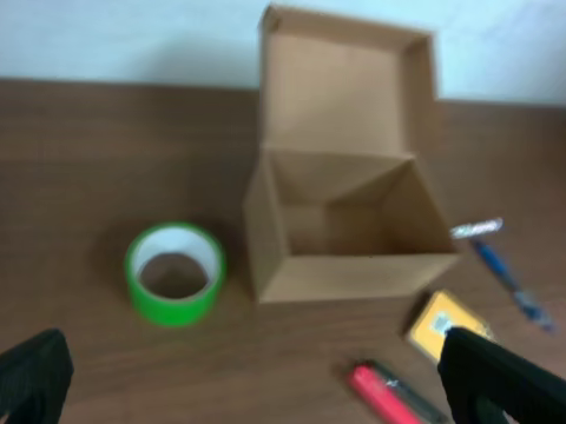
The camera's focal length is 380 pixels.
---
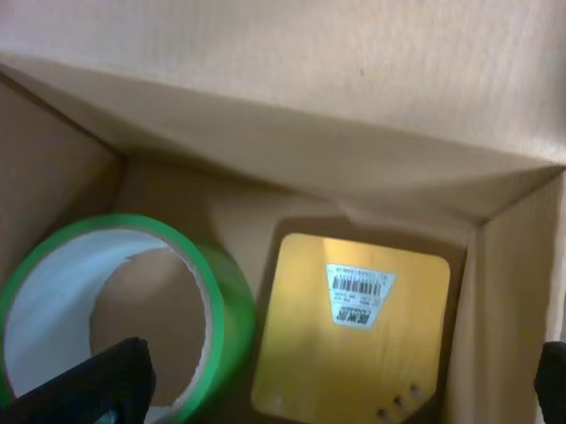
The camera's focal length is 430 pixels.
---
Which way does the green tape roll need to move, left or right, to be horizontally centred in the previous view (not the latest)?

Right

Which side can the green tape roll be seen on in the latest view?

Left

